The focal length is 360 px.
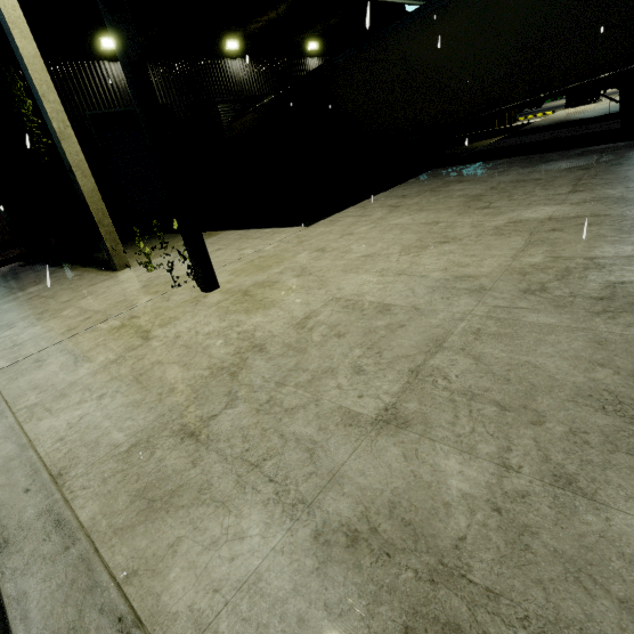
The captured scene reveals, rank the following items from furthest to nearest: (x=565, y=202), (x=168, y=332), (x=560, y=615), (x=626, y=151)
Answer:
(x=626, y=151), (x=565, y=202), (x=168, y=332), (x=560, y=615)

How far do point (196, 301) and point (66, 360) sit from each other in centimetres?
143

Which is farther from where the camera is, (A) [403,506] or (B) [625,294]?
(B) [625,294]

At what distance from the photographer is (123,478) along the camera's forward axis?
1.89m

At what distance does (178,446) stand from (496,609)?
1.61 meters

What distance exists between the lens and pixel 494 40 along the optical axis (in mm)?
8262

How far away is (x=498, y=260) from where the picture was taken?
352 cm

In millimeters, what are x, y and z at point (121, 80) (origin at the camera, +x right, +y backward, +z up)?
(-6376, -11454, 7682)

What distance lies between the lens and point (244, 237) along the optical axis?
277 inches

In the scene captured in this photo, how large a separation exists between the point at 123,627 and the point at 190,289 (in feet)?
12.8

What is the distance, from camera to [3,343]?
4242 millimetres

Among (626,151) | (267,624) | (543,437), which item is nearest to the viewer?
(267,624)

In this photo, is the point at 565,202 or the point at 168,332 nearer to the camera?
the point at 168,332

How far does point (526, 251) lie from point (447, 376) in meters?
2.13

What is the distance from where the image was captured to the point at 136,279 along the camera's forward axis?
578 cm

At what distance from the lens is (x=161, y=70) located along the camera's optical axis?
12.4 meters

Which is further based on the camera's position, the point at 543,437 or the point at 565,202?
the point at 565,202

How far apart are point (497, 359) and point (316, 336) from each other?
126 centimetres

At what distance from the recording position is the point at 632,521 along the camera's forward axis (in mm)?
1287

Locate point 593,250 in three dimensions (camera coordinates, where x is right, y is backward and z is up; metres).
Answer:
(2.39, -3.30, 0.58)

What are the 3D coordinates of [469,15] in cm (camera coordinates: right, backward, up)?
(339, -832, 676)

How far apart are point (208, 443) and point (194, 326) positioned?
5.80ft

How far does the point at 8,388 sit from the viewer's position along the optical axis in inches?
123
